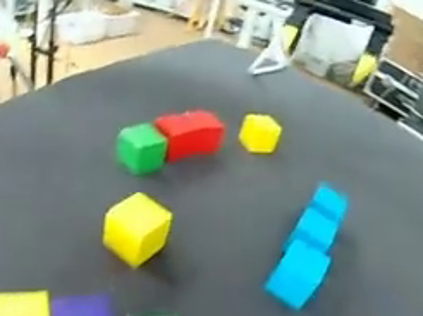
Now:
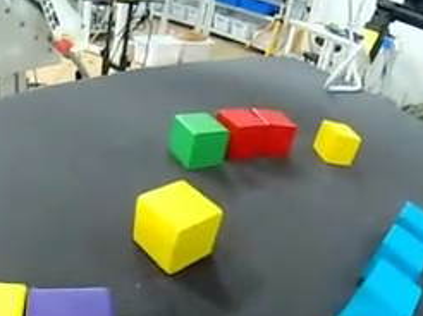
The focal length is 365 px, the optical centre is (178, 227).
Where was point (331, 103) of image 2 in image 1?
[255, 90]
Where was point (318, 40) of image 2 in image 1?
[242, 7]
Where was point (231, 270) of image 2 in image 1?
[179, 257]
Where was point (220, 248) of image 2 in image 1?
[171, 241]
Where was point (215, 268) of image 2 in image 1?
[167, 258]
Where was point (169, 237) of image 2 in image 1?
[134, 242]
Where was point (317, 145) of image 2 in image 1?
[242, 137]
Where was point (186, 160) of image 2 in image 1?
[134, 168]
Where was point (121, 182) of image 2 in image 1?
[84, 194]
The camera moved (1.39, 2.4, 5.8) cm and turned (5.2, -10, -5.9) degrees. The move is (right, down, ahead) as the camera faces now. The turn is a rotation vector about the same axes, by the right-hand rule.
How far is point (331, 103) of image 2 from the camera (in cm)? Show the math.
Match in image 1: (255, 90)
Lens distortion: too large to triangulate
Depth by eye: about 47.4 cm
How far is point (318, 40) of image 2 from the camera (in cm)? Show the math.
Match in image 1: (242, 7)
Lens distortion: too large to triangulate
Depth by eye: about 353.0 cm
